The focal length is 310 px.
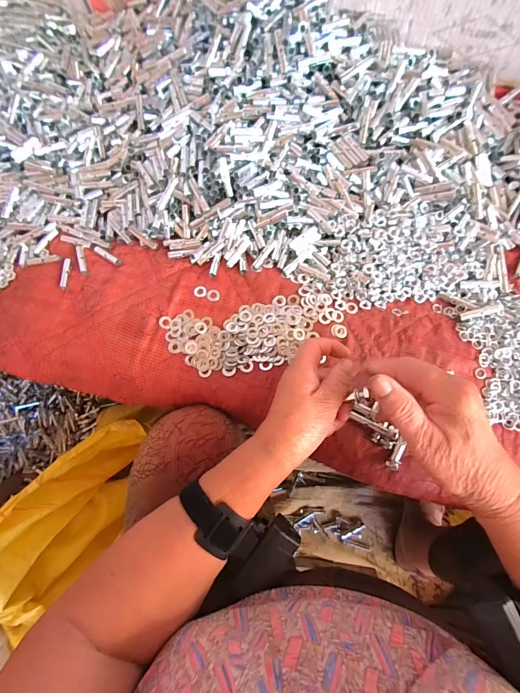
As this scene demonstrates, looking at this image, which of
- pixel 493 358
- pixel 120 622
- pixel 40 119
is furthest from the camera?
pixel 40 119

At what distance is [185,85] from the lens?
406 millimetres

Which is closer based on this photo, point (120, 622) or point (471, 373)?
point (120, 622)

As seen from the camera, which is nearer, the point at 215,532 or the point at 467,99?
the point at 215,532

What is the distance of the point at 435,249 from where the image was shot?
15.10 inches

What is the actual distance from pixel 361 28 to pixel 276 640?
64.8 centimetres

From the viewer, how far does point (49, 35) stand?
47.4 cm

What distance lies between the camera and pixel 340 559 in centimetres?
64.6

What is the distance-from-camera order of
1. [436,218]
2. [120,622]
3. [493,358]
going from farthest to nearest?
[436,218] → [493,358] → [120,622]

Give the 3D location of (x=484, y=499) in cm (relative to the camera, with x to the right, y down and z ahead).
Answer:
(16.1, 11.0, 22.2)

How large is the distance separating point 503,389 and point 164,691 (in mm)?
409

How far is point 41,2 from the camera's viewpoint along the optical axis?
474 mm

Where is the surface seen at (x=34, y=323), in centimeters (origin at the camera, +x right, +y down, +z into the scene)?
(-29.5, -3.0, 40.4)

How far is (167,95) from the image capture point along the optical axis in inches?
16.27

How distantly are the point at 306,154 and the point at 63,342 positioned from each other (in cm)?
40.4

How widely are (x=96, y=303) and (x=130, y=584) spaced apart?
0.31 m

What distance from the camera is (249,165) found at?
398 mm

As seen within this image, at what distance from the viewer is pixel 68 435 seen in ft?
2.36

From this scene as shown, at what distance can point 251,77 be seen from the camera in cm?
39.0

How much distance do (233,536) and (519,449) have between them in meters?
0.32

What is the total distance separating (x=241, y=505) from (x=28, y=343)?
0.35m

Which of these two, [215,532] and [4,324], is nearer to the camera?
[215,532]

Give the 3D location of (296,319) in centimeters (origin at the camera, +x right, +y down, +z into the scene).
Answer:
(4.6, -3.3, 38.4)
